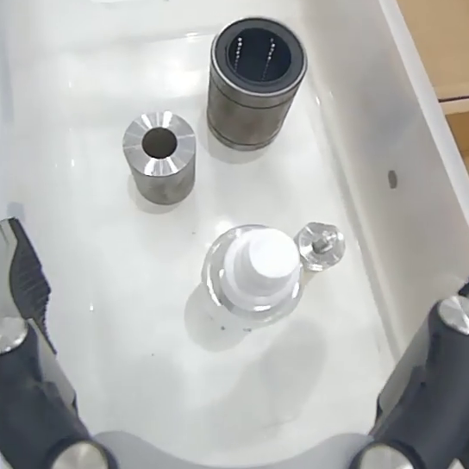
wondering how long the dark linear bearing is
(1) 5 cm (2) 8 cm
2
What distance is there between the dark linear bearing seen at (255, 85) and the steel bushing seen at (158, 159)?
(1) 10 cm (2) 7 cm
2
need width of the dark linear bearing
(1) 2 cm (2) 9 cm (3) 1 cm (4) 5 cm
4
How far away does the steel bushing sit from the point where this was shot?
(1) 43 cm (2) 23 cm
2
